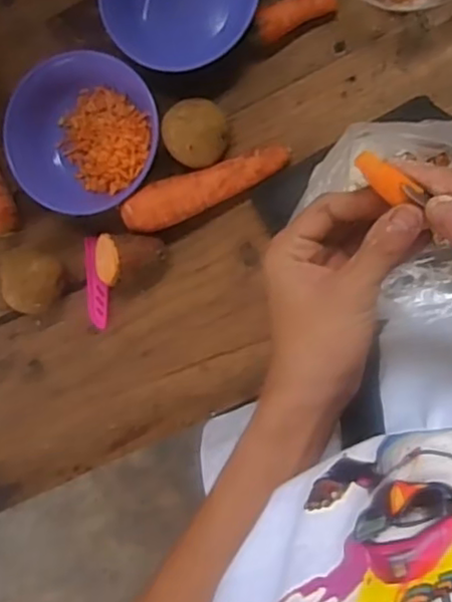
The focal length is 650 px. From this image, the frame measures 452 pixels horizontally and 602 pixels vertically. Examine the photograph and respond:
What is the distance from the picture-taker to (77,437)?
26.26 inches

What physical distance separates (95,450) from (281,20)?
0.45 m

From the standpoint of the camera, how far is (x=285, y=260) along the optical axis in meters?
0.36

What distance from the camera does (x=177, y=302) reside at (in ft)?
2.09

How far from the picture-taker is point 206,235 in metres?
0.62

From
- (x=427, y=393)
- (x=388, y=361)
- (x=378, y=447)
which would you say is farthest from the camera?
(x=388, y=361)

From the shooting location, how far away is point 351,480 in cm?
30.7

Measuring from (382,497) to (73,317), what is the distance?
1.450ft

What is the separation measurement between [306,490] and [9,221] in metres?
0.46

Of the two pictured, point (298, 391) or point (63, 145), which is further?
point (63, 145)

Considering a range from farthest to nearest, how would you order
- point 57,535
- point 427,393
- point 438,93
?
point 57,535, point 438,93, point 427,393

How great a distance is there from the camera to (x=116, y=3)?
0.60m

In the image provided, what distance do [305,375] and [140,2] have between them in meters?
0.44

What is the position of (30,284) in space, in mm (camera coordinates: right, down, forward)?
(-183, -16, 620)

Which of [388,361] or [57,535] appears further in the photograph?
[57,535]

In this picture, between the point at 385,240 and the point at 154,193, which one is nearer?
the point at 385,240

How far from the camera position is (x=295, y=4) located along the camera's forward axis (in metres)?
0.58

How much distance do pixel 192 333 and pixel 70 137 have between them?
0.753 feet

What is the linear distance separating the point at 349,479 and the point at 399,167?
0.16m

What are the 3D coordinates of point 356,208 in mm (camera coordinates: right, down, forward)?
(70, -50, 343)

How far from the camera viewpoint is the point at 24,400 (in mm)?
677

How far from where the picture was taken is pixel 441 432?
296 mm

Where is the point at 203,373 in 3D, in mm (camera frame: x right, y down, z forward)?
(-21, 70, 634)
